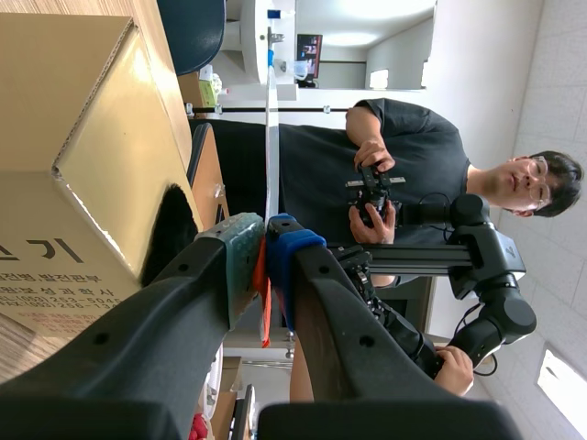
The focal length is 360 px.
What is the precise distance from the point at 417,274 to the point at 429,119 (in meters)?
0.48

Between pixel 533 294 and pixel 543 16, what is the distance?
1.76 metres

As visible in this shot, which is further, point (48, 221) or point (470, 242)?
point (470, 242)

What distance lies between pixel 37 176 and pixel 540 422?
2.99 m

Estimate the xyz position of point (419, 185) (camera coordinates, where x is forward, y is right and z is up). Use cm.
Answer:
(104.0, 35.0, 9.4)

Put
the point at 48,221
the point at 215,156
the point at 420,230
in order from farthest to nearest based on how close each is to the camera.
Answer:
1. the point at 420,230
2. the point at 215,156
3. the point at 48,221

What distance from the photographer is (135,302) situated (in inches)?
2.83

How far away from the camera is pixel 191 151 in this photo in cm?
62.7

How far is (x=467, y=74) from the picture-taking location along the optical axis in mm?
2354

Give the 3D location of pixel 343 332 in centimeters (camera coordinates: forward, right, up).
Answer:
(6.8, 0.8, -2.2)

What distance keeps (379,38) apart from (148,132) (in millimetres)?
2807

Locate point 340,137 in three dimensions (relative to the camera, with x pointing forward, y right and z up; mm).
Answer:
(1051, 122, 237)

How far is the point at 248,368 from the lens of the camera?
2.66 m

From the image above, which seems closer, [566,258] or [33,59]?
[33,59]

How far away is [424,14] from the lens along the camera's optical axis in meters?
2.31

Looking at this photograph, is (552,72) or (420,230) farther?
(552,72)

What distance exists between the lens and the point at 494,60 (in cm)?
231.9

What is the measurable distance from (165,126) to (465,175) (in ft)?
3.48

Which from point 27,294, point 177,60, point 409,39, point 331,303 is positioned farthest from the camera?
point 409,39

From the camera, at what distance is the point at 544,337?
2201mm

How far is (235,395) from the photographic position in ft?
5.70

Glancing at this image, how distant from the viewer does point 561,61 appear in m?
2.07

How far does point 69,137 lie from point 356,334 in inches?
4.49
